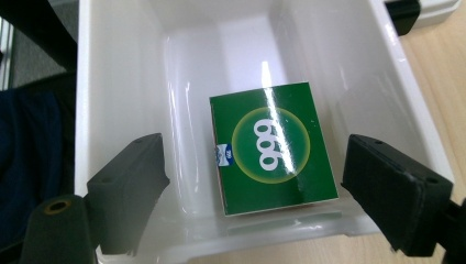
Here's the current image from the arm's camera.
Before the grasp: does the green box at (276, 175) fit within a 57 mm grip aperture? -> No
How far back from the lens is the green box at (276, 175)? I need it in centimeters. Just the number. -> 15.7
